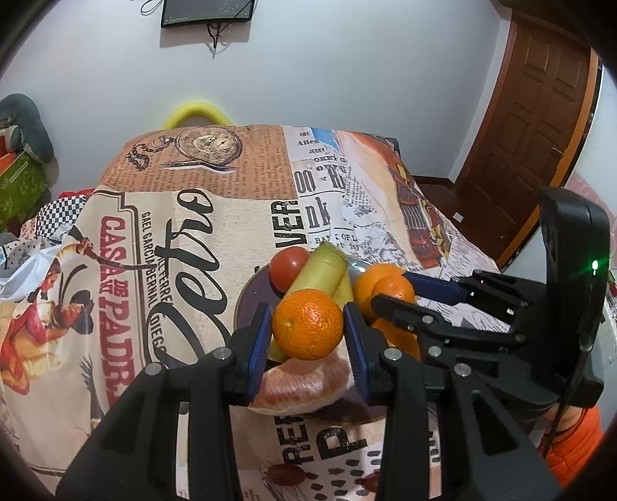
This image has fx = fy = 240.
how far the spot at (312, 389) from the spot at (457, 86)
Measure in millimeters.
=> 2005
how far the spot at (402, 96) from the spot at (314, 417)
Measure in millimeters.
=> 1615
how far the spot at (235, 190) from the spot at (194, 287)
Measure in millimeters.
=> 176
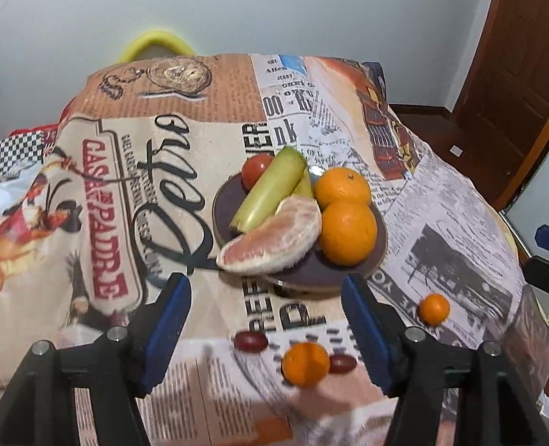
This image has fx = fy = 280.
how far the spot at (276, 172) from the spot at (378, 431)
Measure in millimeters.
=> 263
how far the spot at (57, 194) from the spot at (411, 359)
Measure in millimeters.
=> 360
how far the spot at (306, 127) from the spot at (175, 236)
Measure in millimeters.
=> 277
